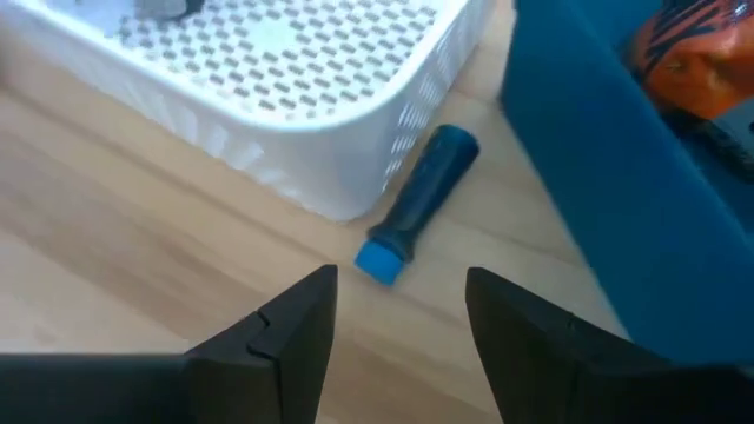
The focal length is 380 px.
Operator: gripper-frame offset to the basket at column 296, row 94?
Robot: 4.5 centimeters to the left / 4.6 centimeters up / 8.2 centimeters forward.
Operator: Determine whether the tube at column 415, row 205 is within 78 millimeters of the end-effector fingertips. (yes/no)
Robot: Yes.
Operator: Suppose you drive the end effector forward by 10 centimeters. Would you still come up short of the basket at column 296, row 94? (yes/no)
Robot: No.
